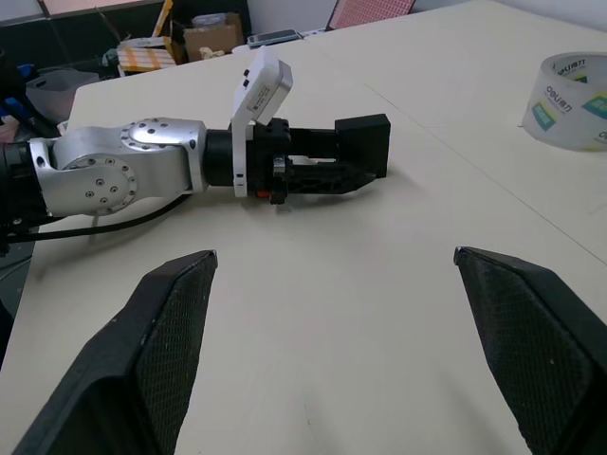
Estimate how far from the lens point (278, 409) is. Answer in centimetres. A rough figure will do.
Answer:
20
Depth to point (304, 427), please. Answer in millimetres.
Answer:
190
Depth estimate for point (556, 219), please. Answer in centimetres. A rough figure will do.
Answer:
29
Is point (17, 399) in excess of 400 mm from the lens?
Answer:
no
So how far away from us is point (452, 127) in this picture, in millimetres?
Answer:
399
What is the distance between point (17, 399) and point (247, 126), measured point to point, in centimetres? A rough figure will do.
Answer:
23
